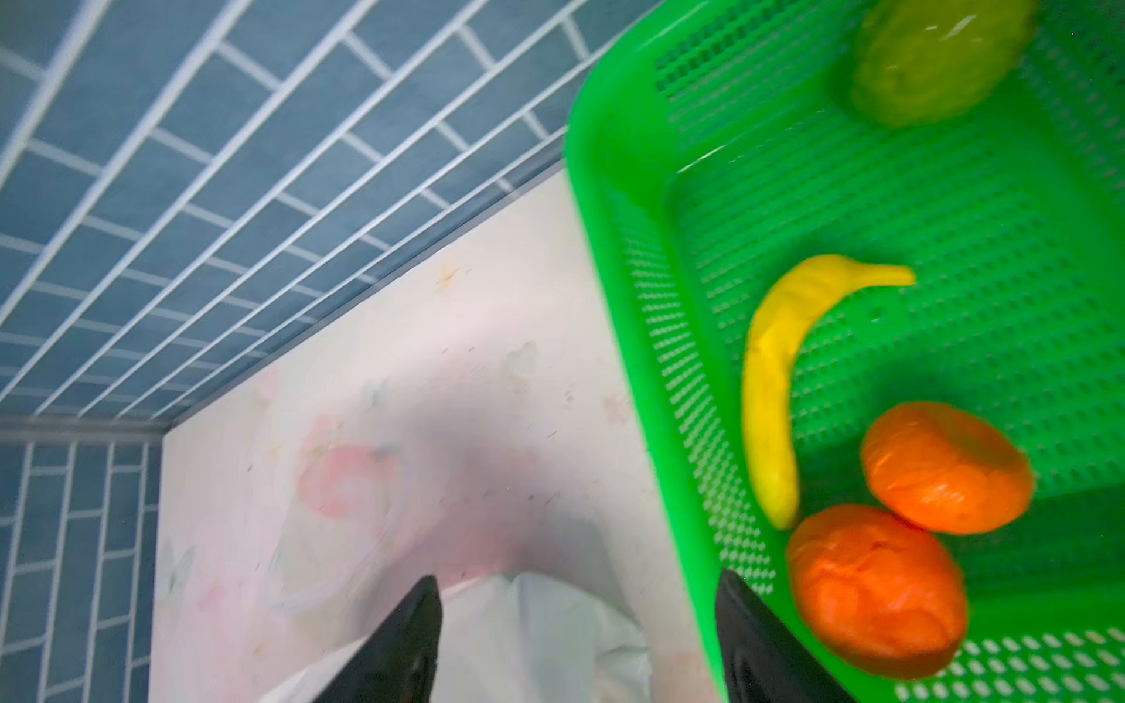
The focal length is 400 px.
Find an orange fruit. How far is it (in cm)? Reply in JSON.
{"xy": [947, 472], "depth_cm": 17.2}
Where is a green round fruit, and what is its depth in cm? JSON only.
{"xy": [935, 50], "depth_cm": 19.5}
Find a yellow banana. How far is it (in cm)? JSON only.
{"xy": [829, 276], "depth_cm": 23.1}
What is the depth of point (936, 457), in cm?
17.4
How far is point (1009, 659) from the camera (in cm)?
17.6
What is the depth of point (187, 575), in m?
0.58
